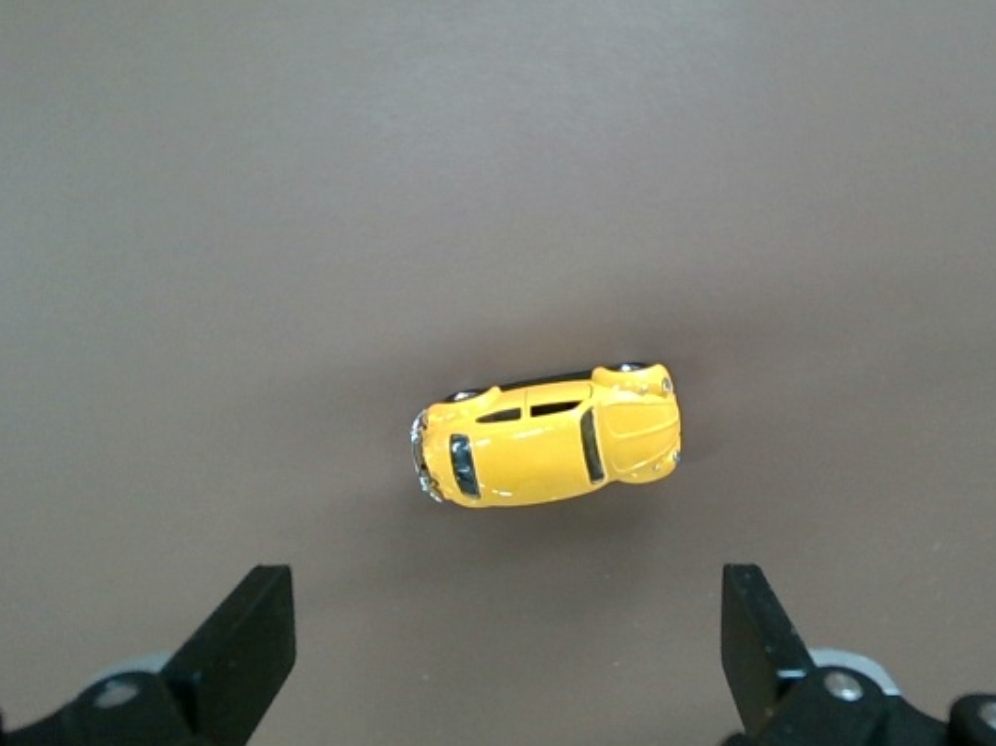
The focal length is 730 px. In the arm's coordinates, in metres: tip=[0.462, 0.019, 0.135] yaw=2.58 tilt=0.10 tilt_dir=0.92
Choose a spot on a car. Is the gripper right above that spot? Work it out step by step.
Car: at (560, 436)
Going straight down, the gripper lands at: (531, 412)
Gap right in the picture ≈ 0.011 m
Gap up in the picture ≈ -0.007 m
Picture right, in the arm's axes = (cos(yaw), sin(yaw)) = (cos(2.58), sin(2.58)) = (-0.846, 0.533)
Picture up, in the arm's axes = (-sin(yaw), cos(yaw)) = (-0.533, -0.846)
Move = gap right × picture right + gap up × picture up = 0.011 × (-0.846, 0.533) + (-0.007) × (-0.533, -0.846) = (-0.006, 0.012) m
Target = tip + move = (0.462, 0.019) + (-0.006, 0.012) = (0.456, 0.031) m
Distance to move = √((-0.006)² + 0.012²) = 0.013 m
Lined up (within 0.02 m)? 0.013 < 0.02, so yes
